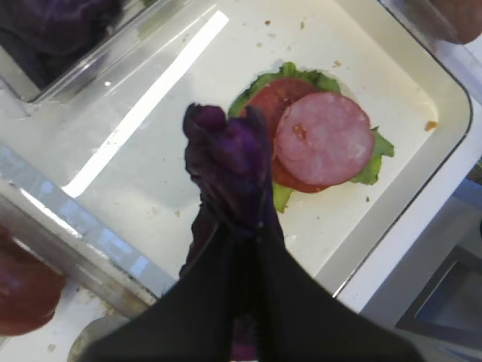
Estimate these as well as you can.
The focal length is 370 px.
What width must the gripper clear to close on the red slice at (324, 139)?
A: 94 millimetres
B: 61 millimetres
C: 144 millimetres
B
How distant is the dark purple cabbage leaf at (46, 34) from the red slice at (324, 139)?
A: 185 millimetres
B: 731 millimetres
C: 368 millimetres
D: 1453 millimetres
A
